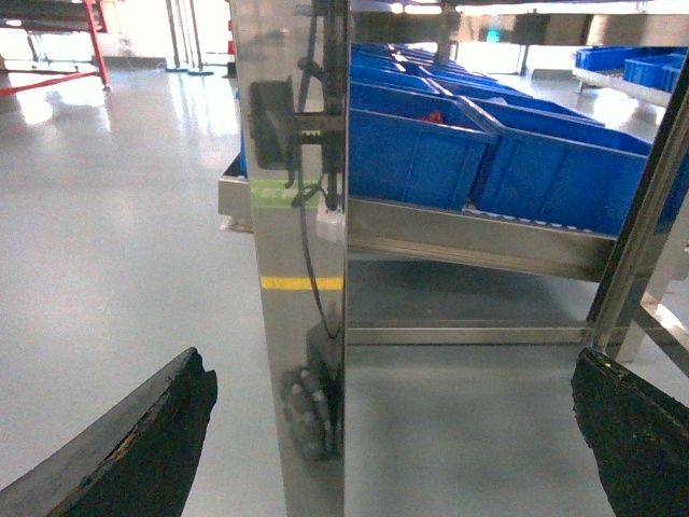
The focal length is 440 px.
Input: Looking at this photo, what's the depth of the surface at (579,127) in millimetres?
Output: 1131 millimetres
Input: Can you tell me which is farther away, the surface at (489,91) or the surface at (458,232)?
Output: the surface at (489,91)
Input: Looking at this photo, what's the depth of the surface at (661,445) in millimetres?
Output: 74 millimetres
